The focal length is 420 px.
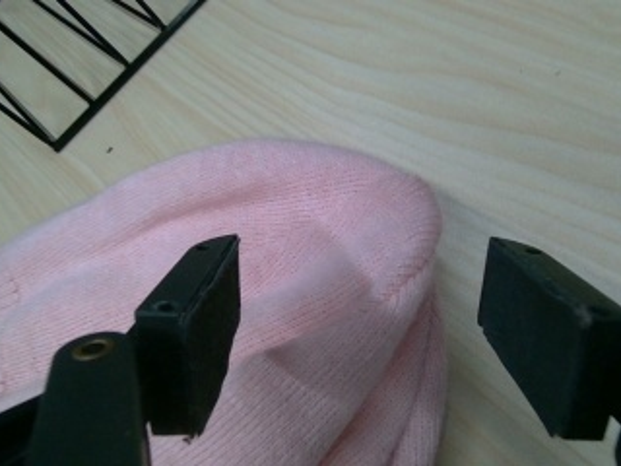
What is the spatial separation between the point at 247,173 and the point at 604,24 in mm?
160

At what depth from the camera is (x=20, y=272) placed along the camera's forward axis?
0.181 metres

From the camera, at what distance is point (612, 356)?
2.55 inches

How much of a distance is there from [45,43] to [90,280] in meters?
0.220

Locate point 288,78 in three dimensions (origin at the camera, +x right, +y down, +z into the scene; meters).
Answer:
(-0.011, -0.078, 0.214)

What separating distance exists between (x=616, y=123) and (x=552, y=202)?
1.59 inches

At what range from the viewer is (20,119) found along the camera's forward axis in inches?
10.55

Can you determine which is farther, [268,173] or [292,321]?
[268,173]

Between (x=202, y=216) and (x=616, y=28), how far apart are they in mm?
184

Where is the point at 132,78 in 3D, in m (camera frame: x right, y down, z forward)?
(-0.105, -0.091, 0.251)

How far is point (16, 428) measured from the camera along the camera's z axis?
0.061 m

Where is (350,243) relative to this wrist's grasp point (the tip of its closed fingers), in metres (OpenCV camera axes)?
(0.000, -0.003, 0.012)

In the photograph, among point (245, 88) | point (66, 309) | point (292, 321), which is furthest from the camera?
point (245, 88)

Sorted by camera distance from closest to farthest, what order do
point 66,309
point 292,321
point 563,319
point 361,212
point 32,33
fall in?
point 563,319 → point 292,321 → point 361,212 → point 66,309 → point 32,33

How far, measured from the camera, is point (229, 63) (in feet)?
0.758

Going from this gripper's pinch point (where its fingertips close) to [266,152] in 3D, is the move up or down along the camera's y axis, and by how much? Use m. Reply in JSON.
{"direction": "up", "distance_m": 0.036}

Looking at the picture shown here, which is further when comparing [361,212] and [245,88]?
[245,88]

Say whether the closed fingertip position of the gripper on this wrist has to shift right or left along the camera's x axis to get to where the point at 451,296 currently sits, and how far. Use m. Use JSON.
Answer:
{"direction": "right", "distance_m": 0.039}

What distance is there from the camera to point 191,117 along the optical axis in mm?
225

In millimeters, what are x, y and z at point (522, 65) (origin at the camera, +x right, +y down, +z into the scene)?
(90, -71, 176)

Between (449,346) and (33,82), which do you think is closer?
(449,346)

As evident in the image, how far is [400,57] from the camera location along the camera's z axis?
19.7cm

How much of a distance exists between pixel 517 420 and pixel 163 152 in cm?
19.6

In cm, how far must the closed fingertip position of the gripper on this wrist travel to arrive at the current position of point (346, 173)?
4.2

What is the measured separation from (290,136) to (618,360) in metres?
0.160

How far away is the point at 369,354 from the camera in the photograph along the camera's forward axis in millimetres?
95

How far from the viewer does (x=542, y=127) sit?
163 millimetres
